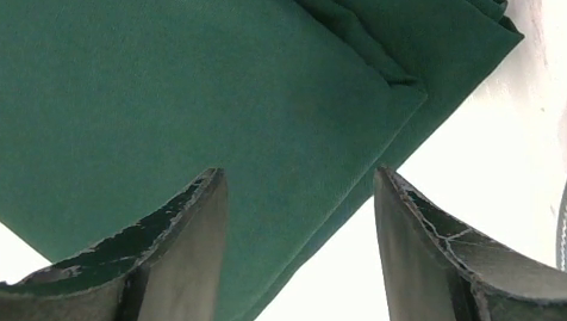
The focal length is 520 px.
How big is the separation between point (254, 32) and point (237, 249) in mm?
95

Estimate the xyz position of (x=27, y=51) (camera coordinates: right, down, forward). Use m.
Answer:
(-0.116, -0.050, 0.235)

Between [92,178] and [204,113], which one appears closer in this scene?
[204,113]

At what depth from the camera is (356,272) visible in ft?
0.758

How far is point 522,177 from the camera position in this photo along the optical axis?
18.1cm

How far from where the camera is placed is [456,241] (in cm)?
9.0

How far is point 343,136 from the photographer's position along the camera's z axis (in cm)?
18.1

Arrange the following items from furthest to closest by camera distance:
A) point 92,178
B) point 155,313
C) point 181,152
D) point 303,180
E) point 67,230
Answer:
point 67,230, point 92,178, point 181,152, point 303,180, point 155,313

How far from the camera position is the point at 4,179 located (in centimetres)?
28.0

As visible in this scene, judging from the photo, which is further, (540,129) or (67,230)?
(67,230)

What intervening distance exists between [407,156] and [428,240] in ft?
0.341

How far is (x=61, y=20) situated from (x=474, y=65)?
0.555ft

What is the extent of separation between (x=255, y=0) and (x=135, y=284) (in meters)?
0.126

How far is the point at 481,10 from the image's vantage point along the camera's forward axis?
157mm

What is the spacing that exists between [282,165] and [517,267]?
0.128m

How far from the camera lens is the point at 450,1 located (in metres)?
0.156

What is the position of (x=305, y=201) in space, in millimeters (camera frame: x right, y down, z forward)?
(9, 15, 199)

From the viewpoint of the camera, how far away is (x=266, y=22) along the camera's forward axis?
6.97 inches

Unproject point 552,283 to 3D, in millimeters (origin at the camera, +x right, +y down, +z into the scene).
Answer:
(36, 16, 68)

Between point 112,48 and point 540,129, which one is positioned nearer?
point 540,129

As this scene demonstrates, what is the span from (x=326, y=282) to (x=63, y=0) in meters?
0.168

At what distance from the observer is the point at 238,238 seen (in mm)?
223

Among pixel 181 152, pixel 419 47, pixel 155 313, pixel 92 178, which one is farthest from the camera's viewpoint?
pixel 92 178
